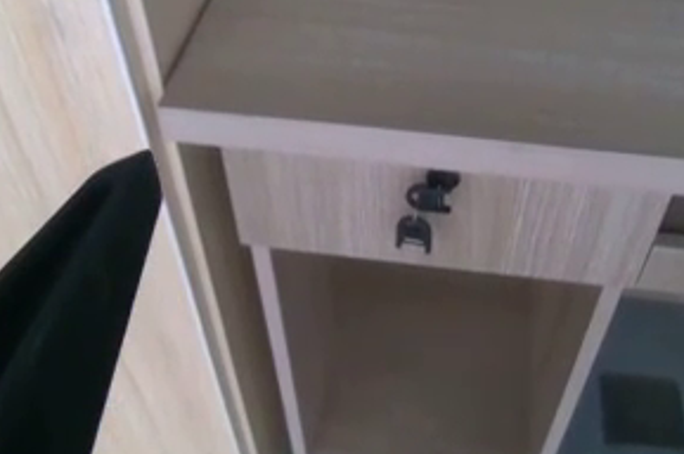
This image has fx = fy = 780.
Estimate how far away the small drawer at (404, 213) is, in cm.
49.1
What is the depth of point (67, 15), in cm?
39.8
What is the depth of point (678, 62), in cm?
47.2
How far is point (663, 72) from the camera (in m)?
0.47
